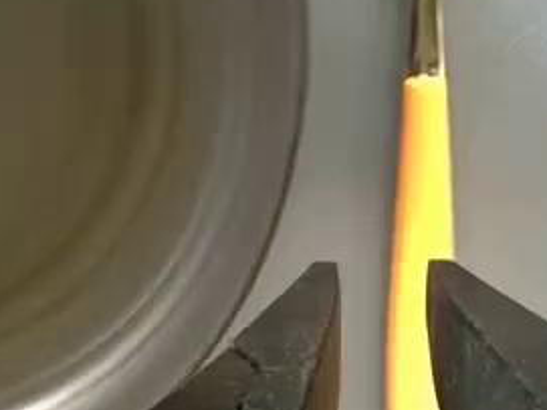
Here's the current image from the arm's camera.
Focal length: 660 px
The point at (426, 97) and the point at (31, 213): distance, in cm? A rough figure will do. 11
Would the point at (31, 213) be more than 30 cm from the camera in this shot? no
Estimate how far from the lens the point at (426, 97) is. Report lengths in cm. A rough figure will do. 16
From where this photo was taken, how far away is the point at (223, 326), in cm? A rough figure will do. 15
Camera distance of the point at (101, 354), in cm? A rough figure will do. 18
